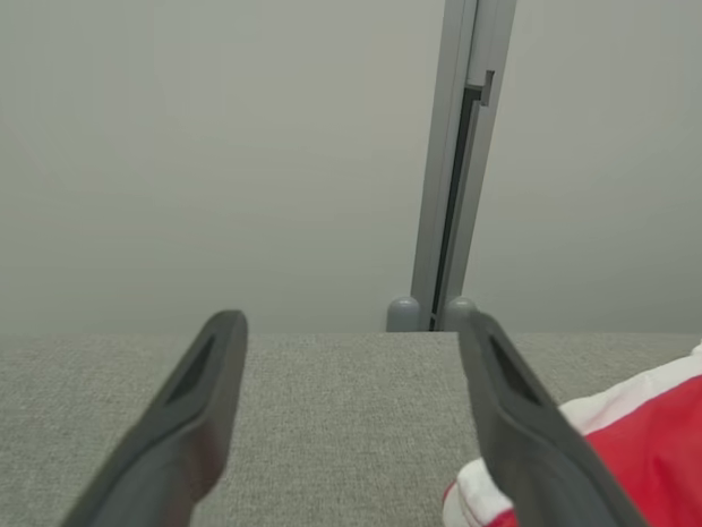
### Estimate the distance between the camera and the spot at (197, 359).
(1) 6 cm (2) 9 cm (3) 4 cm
(2)

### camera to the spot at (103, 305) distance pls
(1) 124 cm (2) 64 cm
(2)

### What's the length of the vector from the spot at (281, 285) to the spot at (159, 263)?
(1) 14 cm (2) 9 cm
(1)

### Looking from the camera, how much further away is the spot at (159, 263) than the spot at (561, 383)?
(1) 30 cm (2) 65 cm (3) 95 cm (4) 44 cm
(1)

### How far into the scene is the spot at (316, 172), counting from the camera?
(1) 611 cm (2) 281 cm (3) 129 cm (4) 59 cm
(4)

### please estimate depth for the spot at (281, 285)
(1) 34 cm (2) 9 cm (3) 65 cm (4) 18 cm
(3)

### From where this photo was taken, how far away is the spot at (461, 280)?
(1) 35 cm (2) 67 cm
(2)

